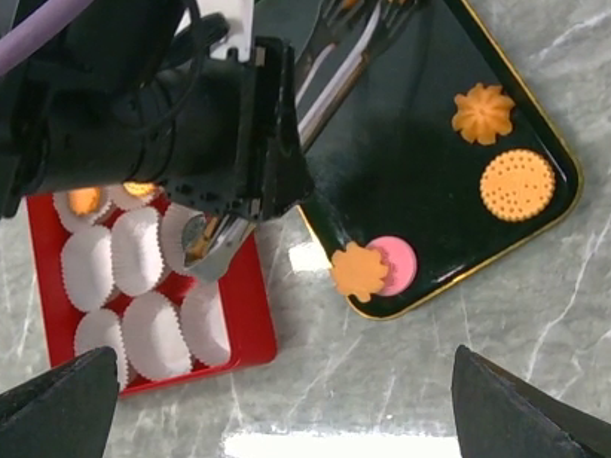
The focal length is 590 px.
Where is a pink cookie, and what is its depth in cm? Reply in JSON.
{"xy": [397, 253], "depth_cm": 43.4}
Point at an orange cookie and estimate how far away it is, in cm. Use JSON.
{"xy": [519, 182], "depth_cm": 39.4}
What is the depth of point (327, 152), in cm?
47.2
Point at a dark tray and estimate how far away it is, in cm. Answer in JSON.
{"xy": [394, 171], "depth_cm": 44.5}
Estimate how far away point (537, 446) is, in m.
0.093
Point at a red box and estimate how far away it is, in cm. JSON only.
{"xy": [249, 320], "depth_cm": 46.3}
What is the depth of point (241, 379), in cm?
50.4
